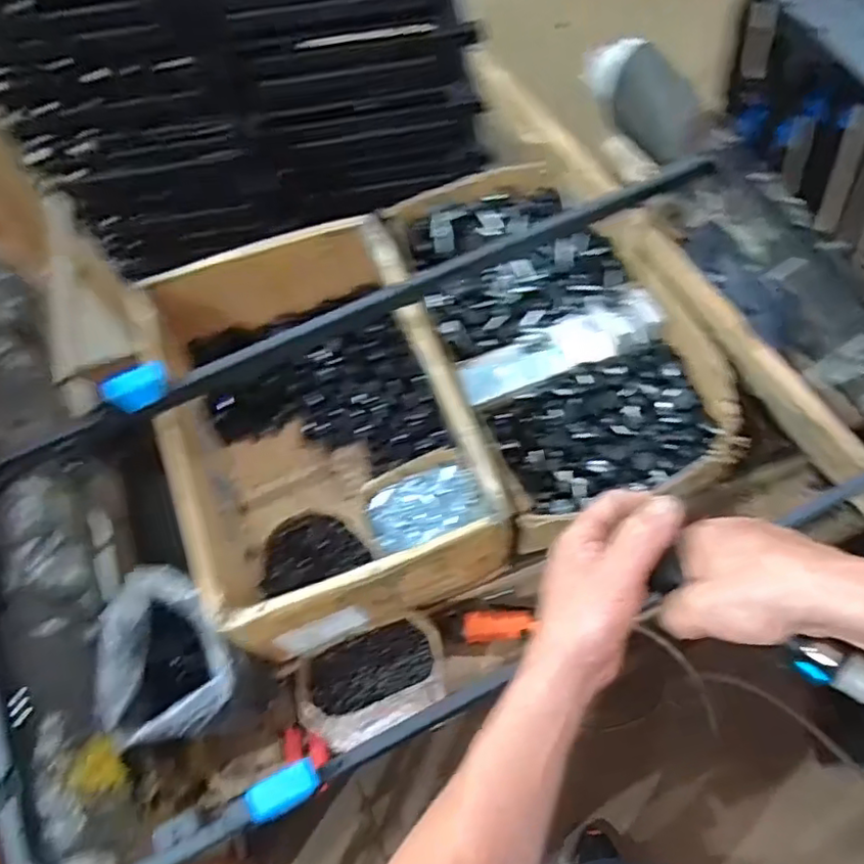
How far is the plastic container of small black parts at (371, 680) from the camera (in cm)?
79.4
